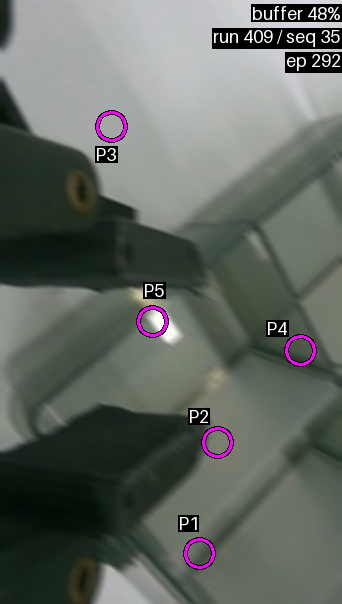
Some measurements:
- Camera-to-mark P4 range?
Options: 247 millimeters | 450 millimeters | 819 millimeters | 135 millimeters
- 135 millimeters
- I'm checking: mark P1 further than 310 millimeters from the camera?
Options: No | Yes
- No
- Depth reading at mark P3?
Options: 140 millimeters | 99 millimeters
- 140 millimeters
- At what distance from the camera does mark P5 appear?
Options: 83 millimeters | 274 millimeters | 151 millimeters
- 151 millimeters
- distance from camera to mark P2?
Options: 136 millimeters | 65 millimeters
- 136 millimeters
